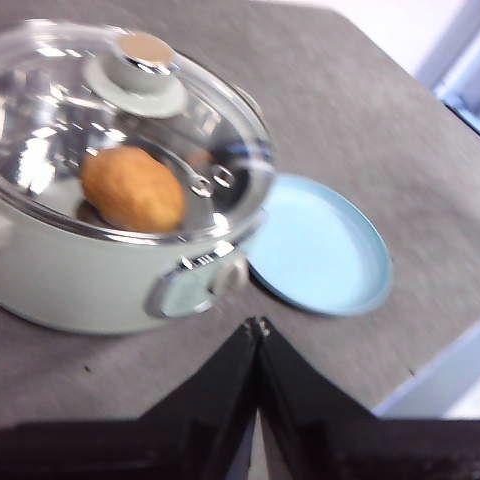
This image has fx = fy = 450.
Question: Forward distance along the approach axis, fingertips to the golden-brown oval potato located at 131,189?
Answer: 22.0 cm.

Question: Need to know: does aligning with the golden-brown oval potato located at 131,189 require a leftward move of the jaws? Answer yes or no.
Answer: Yes.

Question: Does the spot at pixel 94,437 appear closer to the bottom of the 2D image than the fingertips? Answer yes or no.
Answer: Yes.

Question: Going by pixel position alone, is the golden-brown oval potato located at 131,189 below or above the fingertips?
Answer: Above.

